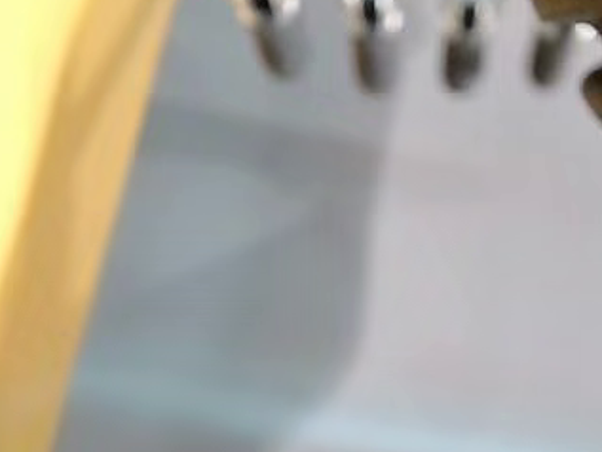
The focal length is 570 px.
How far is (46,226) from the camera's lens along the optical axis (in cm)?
38.3

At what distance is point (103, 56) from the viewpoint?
40.4 centimetres

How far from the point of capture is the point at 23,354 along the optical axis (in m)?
0.40

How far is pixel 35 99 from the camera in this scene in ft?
1.05

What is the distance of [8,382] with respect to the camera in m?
0.38

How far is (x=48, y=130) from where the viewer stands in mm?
347

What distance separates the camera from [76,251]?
44.8cm

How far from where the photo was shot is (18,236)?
1.125 ft
